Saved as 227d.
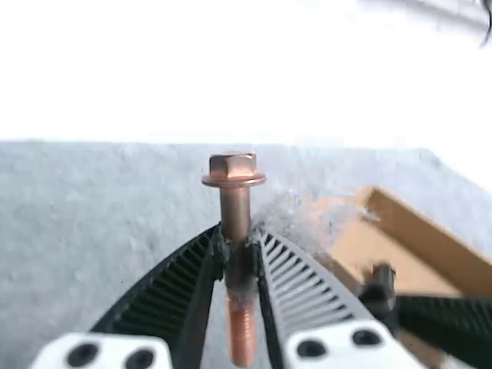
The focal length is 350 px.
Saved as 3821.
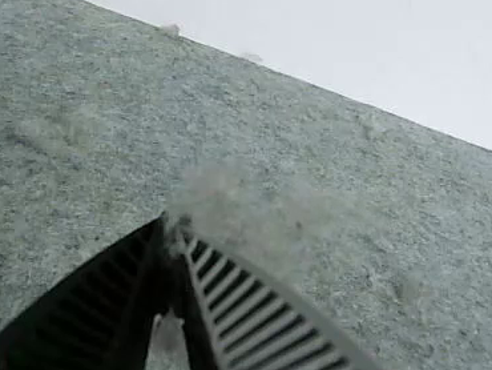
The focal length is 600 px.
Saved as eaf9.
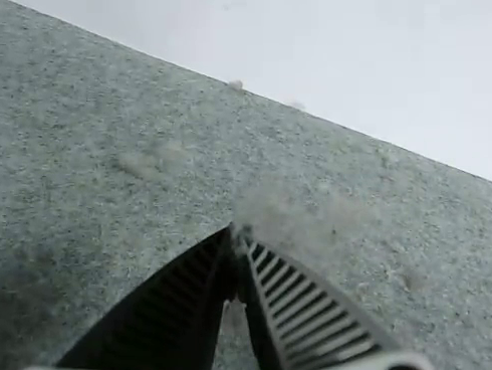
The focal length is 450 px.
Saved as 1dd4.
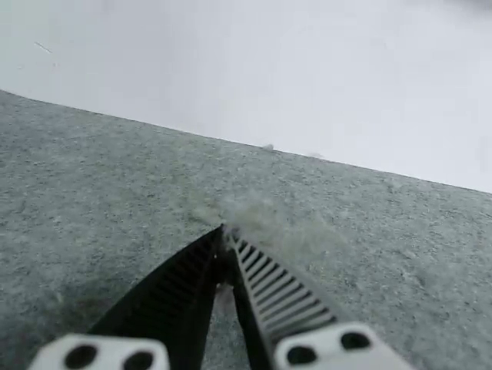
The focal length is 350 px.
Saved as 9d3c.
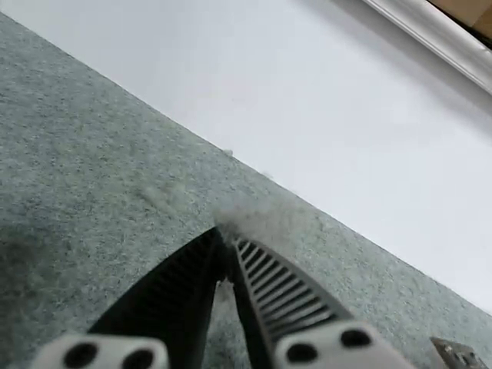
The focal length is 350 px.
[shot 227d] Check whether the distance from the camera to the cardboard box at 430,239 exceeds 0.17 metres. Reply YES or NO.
YES
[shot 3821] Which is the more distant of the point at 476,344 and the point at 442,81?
That would be the point at 442,81.
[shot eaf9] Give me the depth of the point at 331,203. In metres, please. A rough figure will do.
Close to 0.33 metres.
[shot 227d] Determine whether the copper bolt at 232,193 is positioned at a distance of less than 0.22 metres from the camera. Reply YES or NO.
YES
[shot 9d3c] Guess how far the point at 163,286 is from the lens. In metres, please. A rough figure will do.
Maybe 0.10 metres.
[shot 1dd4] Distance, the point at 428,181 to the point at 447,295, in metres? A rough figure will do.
About 0.19 metres, straight-line.
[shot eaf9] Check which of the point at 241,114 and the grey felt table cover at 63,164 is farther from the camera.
The point at 241,114 is the more distant one.
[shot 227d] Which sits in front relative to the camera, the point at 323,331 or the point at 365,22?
Looks like the point at 323,331.
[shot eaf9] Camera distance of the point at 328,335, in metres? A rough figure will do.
It's roughly 0.09 metres from the lens.
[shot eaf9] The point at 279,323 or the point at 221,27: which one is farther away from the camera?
The point at 221,27 sits farther back.
